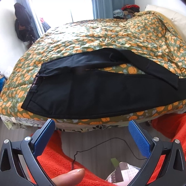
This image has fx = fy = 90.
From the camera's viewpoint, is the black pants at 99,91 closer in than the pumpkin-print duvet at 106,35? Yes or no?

yes

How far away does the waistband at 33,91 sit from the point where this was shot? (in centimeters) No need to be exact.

Somewhere near 34 centimeters.

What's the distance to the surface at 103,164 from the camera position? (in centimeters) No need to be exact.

It's about 52 centimeters away.

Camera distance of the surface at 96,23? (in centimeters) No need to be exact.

It's roughly 103 centimeters from the lens.

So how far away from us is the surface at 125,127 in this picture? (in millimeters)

The camera is 688 millimeters from the surface at 125,127.

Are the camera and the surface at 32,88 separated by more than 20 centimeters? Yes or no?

yes

